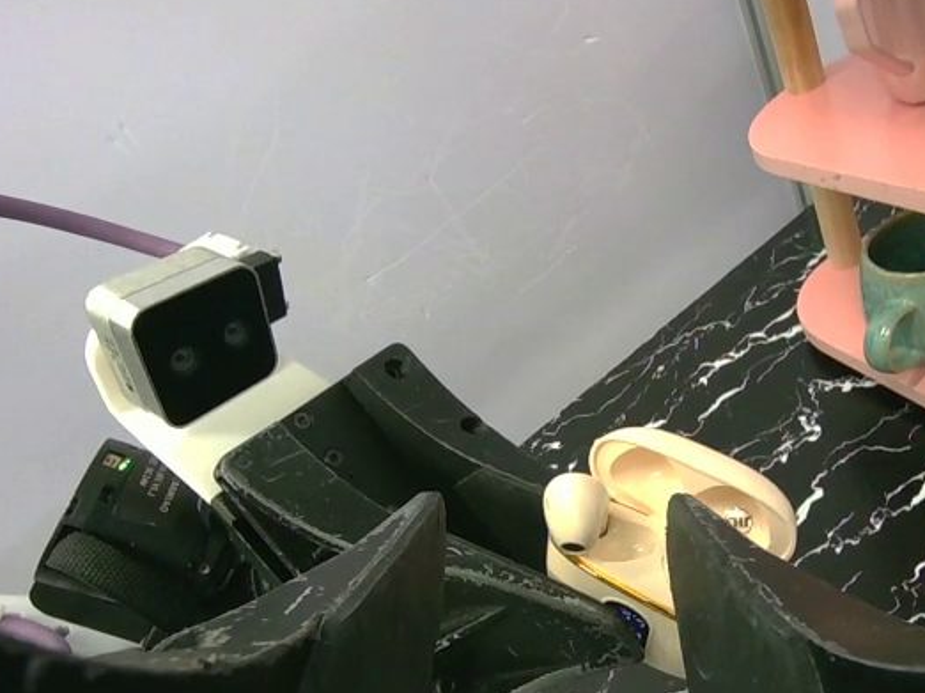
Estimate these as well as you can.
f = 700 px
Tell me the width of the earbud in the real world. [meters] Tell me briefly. I'd say 0.014m.
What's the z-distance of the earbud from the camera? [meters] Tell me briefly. 0.158m or so.
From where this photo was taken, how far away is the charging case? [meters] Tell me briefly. Roughly 0.168m.
